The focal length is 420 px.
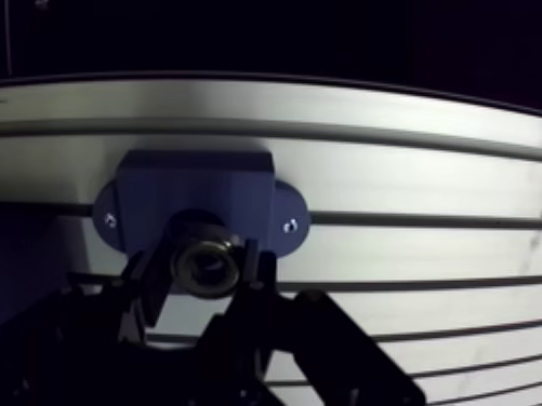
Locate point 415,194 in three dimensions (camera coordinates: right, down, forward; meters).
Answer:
(0.083, -0.005, 0.228)

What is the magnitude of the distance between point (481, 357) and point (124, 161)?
1.045 feet

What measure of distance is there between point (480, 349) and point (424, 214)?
160 millimetres

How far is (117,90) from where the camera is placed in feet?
0.624

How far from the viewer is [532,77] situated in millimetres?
199

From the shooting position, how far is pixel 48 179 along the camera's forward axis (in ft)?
0.688

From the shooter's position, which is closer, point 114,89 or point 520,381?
point 114,89

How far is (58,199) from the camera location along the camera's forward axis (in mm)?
216

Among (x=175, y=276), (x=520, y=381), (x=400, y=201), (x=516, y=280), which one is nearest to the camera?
(x=175, y=276)

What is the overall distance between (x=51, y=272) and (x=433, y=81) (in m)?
0.236

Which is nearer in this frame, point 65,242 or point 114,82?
point 114,82

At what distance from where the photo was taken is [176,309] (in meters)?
0.258

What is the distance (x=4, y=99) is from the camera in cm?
18.5

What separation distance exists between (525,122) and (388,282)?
5.35 inches

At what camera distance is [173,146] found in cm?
20.7

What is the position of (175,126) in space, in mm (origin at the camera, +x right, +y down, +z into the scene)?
(-49, -39, 206)

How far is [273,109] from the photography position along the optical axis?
0.201 metres

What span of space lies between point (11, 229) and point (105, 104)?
0.087m

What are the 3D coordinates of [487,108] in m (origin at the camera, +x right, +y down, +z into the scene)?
(0.120, -0.054, 0.204)

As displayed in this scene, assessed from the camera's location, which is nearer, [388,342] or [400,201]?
[400,201]

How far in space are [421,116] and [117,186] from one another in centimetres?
16.1

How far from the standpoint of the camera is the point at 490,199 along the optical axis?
232 millimetres

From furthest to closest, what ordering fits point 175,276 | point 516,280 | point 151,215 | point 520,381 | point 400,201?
point 520,381 > point 516,280 > point 400,201 > point 151,215 > point 175,276
